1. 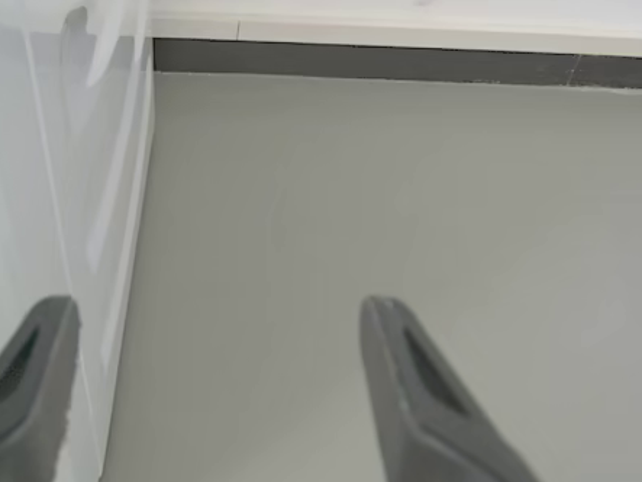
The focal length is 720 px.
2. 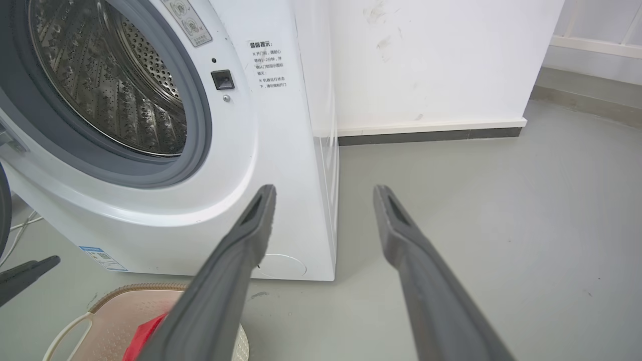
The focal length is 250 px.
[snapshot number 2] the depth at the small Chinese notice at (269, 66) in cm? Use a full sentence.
Looking through the camera, the small Chinese notice at (269, 66) is about 25.7 centimetres away.

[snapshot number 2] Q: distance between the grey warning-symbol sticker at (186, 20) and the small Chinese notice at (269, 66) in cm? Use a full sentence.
The vector from the grey warning-symbol sticker at (186, 20) to the small Chinese notice at (269, 66) has a length of 9.7 centimetres.

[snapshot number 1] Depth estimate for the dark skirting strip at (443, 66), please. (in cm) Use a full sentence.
In camera coordinates, the dark skirting strip at (443, 66) has a depth of 88.1 centimetres.

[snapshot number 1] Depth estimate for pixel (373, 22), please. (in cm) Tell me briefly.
The camera is separated from pixel (373, 22) by 83.0 centimetres.

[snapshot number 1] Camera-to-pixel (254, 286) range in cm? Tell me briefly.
Pixel (254, 286) has a depth from the camera of 64.0 centimetres.

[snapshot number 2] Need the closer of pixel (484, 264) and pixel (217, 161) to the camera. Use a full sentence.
Of pixel (484, 264) and pixel (217, 161), nearest the camera position is pixel (217, 161).

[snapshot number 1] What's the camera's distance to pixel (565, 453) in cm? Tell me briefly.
Pixel (565, 453) lies at roughly 56.0 centimetres from the camera.

